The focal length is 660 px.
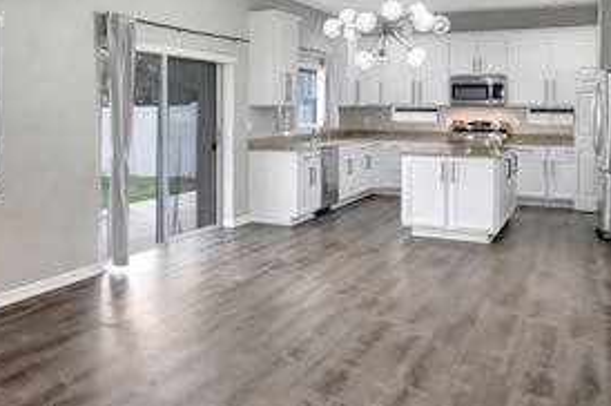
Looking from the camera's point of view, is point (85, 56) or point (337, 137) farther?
point (337, 137)

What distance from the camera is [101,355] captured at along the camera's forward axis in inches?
145

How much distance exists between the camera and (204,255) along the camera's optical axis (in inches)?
243

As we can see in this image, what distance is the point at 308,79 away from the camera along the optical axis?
383 inches

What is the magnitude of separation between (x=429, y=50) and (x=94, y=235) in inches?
271

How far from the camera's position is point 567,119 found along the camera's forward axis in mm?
10349

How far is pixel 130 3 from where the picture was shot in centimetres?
548

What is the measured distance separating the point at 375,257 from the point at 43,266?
301 centimetres

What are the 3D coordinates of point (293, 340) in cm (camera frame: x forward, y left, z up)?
(412, 11, -79)

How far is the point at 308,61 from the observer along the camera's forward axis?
9.52 m

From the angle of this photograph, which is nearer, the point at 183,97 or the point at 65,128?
the point at 65,128

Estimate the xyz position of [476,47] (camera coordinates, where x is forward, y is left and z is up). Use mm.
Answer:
(10253, -2455, 2344)

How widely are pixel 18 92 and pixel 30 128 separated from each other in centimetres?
28

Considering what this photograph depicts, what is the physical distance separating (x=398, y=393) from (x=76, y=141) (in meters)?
3.02

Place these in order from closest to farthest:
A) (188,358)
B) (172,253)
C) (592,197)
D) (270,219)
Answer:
(188,358), (172,253), (270,219), (592,197)

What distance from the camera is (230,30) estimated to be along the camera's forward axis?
727 centimetres

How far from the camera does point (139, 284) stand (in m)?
5.12

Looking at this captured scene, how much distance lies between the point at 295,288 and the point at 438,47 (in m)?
6.43

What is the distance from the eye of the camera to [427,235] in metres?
7.44

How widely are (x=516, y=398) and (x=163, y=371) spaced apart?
1.71 m

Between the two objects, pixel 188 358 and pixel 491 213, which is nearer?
pixel 188 358

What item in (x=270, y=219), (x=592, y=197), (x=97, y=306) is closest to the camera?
(x=97, y=306)

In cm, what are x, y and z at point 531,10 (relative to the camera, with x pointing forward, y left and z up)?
(1032, -327, 291)
